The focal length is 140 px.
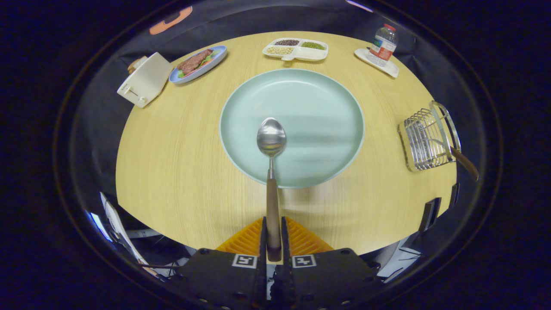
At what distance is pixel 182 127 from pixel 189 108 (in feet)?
0.173

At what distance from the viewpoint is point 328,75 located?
222 millimetres

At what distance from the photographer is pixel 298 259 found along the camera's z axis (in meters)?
0.060

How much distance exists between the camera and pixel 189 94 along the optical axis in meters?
0.244

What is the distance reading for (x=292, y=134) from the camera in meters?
0.190

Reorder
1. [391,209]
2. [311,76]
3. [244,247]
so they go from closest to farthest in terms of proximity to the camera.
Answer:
[244,247], [391,209], [311,76]

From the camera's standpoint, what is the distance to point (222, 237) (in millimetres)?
163

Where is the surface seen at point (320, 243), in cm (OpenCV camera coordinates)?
(3.2, 7.6, 8.4)

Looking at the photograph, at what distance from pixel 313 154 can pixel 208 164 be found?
0.509 feet

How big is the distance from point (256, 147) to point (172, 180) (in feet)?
0.571

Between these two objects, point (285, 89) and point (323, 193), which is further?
point (285, 89)

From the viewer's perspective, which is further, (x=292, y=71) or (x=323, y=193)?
(x=292, y=71)

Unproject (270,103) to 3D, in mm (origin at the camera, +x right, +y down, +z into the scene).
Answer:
(-15, -100, 205)

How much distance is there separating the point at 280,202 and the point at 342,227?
0.099 m

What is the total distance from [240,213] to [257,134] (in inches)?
5.07

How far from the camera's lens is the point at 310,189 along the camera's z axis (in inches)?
6.79

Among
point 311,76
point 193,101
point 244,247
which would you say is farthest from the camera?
point 193,101

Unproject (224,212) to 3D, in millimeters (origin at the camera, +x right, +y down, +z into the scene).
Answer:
(-78, 89, 173)

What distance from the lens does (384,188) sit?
0.521 ft

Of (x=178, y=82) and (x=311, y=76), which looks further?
(x=178, y=82)

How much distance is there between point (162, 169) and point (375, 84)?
1.635 feet

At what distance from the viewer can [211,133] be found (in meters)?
0.208

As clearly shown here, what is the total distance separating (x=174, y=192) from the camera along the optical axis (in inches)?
7.37
